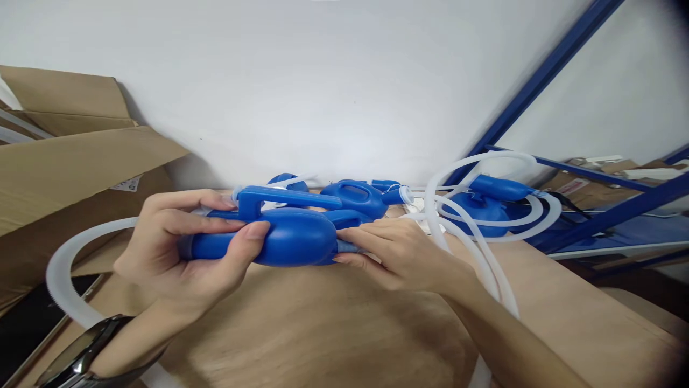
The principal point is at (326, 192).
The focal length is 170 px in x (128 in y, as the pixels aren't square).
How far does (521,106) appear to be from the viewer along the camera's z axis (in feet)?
1.589

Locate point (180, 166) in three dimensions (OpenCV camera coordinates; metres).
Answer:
(-0.449, -0.108, 0.512)

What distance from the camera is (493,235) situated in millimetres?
440

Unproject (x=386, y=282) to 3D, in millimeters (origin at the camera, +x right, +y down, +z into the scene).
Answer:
(56, 110, 154)

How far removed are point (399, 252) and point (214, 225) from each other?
0.479 ft

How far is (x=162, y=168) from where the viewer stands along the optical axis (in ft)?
1.629

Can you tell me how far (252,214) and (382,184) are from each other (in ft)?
1.815

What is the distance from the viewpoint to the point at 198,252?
0.123 meters

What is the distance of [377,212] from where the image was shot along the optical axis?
452 mm

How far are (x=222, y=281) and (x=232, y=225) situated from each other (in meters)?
0.049

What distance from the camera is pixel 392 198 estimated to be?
0.453 meters

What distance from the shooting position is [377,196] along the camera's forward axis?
446 millimetres

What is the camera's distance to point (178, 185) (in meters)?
0.548

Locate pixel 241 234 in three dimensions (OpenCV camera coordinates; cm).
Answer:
(-5.6, 3.7, 11.0)

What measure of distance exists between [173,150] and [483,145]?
0.955 meters

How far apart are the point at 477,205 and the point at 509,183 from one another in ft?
0.364

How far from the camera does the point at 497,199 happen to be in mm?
448
